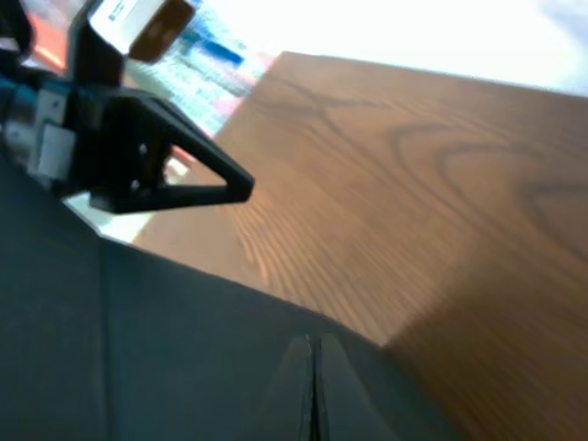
Q1. I wonder if the point at (560, 108) is further away from the camera than the point at (228, 194).
Options: Yes | No
A1. Yes

Q2. How far off is the point at (560, 306) from whoever took this picture?
Options: 46.9 cm | 27.9 cm
A2. 27.9 cm

Q3. The point at (164, 140) is less than 50 cm from camera, true?
Options: Yes | No
A3. Yes

Q4. Which has the larger depth value, the point at (304, 20) or the point at (455, 243)?
Options: the point at (455, 243) | the point at (304, 20)
A4. the point at (304, 20)

